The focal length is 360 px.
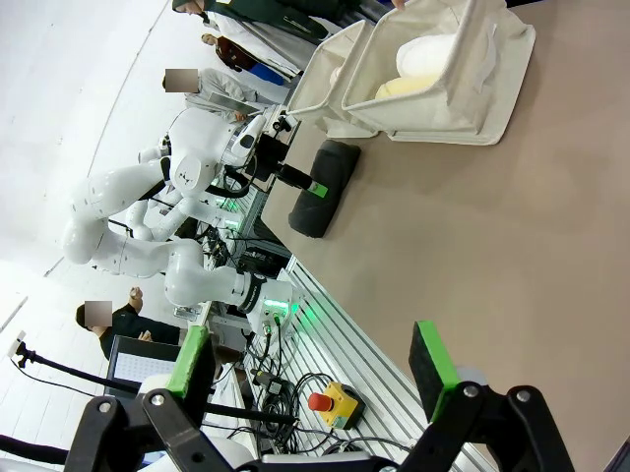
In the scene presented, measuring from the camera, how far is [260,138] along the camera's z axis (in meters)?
0.685

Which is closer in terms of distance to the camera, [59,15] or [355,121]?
[355,121]

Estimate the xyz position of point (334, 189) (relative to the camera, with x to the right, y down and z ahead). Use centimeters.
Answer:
(3.8, -11.2, 73.6)

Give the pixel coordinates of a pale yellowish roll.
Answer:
[409,88]

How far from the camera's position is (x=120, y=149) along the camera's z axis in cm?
443.0

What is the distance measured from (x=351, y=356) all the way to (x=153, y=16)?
5598mm

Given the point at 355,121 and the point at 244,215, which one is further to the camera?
the point at 244,215

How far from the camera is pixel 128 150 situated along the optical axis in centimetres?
448.5

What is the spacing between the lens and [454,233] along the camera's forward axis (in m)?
0.445

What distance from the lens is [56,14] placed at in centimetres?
350.5

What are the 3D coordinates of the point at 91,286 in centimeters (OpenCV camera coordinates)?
(-295.4, 57.4, 402.0)

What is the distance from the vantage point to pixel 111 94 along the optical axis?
13.832 feet

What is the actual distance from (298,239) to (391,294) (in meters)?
0.406

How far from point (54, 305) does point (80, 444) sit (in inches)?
171.03

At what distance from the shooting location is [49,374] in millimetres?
2295

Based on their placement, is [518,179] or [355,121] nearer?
[518,179]

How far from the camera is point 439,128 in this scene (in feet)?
1.487

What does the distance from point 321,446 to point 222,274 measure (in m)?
0.560
